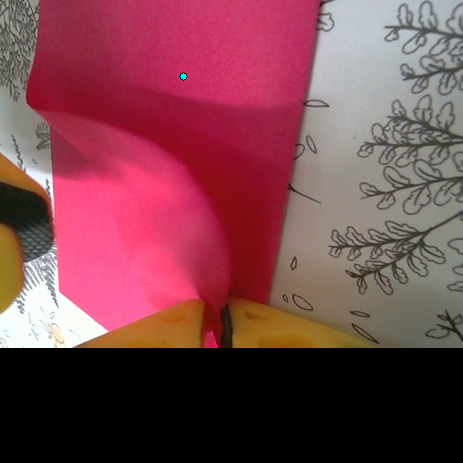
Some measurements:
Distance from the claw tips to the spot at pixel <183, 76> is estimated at 2.5 inches.
